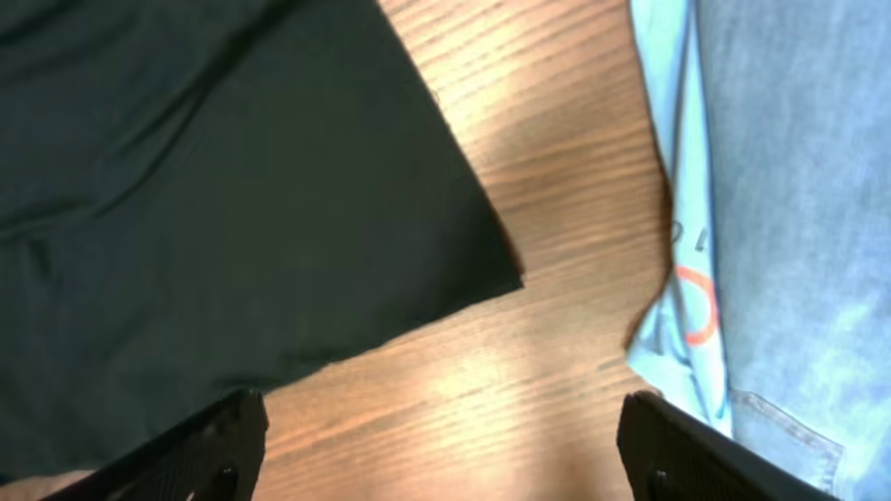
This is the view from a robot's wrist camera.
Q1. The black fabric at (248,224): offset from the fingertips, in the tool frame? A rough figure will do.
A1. 15 cm left, then 5 cm down, then 24 cm forward

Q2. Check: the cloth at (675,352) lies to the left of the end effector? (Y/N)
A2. N

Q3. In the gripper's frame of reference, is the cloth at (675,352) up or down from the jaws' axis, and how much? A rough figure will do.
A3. 12 cm down

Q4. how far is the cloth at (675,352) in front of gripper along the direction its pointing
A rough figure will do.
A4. Approx. 18 cm

